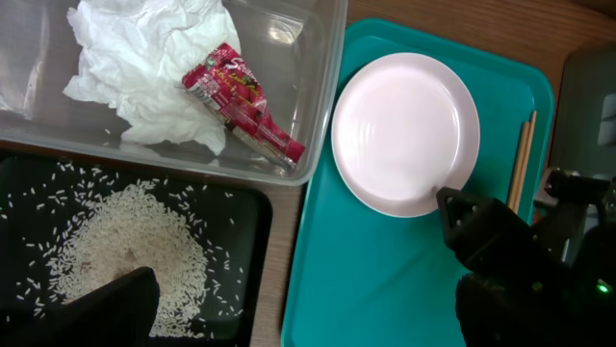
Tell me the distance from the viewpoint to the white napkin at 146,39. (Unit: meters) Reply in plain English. Relative to the camera, the white napkin at 146,39 sits at a depth of 0.287 metres.
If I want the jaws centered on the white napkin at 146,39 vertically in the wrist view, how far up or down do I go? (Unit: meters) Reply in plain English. According to the wrist camera, the white napkin at 146,39 sits relative to the claw's center line at 0.059 metres up.
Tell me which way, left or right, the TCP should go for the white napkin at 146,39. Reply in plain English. Relative to the end effector, the white napkin at 146,39 falls on the left.
